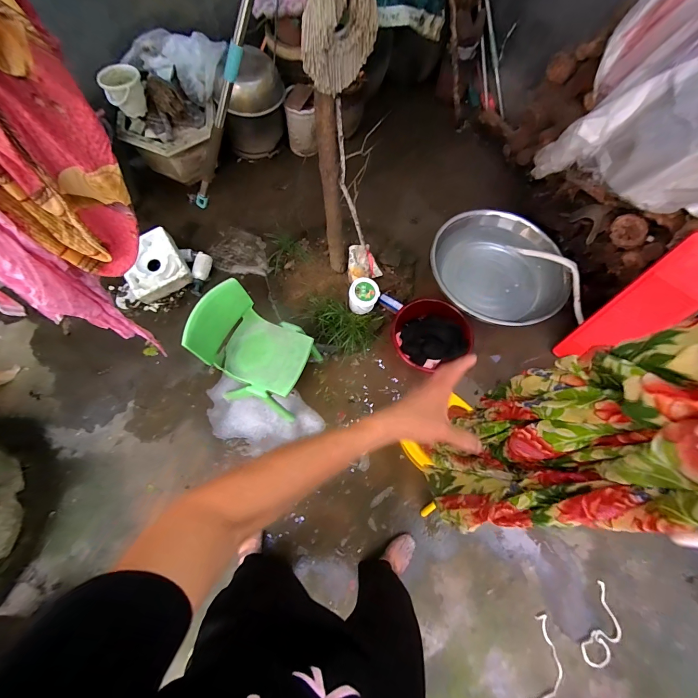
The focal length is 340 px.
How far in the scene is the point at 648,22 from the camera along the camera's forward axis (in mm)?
1090

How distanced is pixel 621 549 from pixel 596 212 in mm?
1293

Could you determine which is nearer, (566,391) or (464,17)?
(566,391)

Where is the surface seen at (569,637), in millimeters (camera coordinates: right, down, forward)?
(721, 944, 1098)

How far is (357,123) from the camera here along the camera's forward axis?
6.339ft

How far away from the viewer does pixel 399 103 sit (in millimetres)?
2071

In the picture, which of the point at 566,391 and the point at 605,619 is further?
the point at 605,619

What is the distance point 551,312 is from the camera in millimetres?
1501

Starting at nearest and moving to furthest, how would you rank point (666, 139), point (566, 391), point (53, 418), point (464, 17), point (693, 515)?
point (693, 515) → point (566, 391) → point (666, 139) → point (53, 418) → point (464, 17)

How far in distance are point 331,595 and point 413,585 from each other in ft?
0.993

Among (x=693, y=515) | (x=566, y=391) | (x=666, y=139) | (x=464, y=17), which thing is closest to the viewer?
(x=693, y=515)

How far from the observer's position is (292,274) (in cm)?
163.5

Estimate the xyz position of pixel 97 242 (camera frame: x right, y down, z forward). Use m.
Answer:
(-0.569, -0.241, 0.758)

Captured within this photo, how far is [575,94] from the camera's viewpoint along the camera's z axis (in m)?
1.510

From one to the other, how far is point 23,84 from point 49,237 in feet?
1.002

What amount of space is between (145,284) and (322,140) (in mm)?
1068

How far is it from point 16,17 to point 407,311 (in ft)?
4.048

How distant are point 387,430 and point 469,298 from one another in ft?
4.463

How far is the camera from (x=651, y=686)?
3.369 ft

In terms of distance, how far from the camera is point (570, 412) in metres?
0.336

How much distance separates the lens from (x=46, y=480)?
1140mm

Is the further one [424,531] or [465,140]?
[465,140]

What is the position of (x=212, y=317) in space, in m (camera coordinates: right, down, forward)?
(-0.442, -0.102, 1.091)
